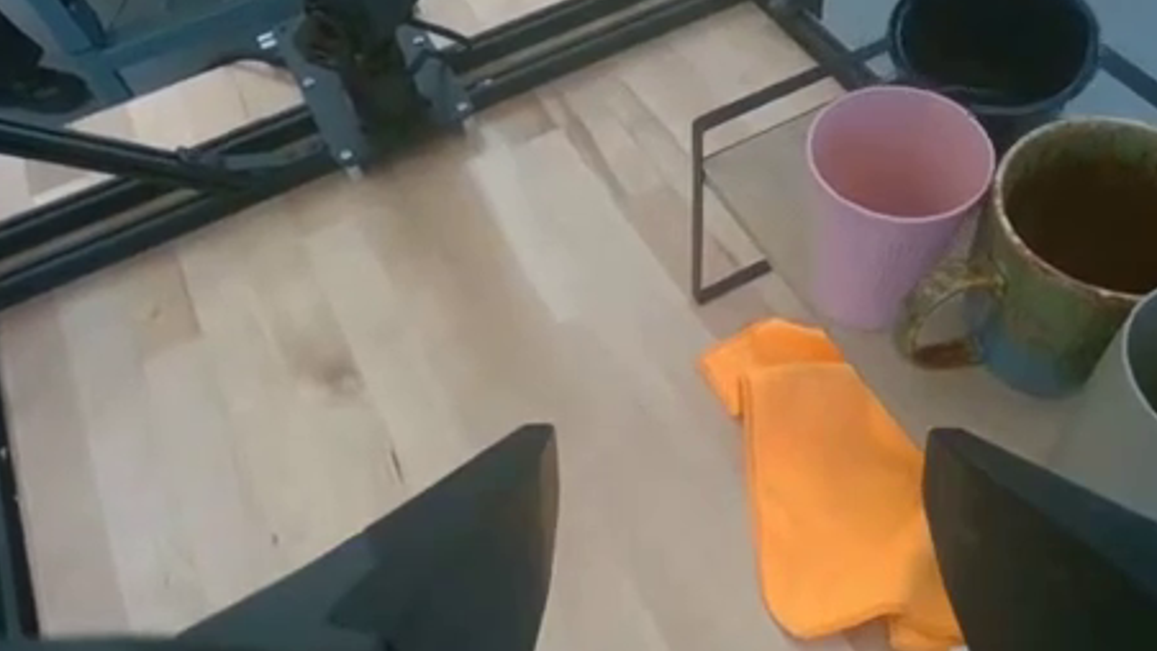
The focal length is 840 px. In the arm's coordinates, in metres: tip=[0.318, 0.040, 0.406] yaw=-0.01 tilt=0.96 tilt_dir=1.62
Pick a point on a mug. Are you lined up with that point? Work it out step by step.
Mug: pixel (1117, 216)
Where the gripper would land, going straight down: below the picture
Gap right in the picture ~ 0.180 m
Gap up in the picture ~ 0.219 m
Picture right, in the arm's axes = (cos(yaw), sin(yaw)) = (cos(-0.01), sin(-0.01)) = (1.000, -0.010)
Picture up, in the arm's axes = (-sin(yaw), cos(yaw)) = (0.010, 1.000)
Move = gap right * picture right + gap up * picture up = 0.180 * (1.000, -0.010) + 0.219 * (0.010, 1.000) = (0.182, 0.217) m
Target = tip + move = (0.318, 0.040) + (0.182, 0.217) = (0.500, 0.257) m
Distance to move = sqrt(0.182**2 + 0.217**2) = 0.283 m
Lined up (within 0.02 m)? 0.283 >= 0.02, so no
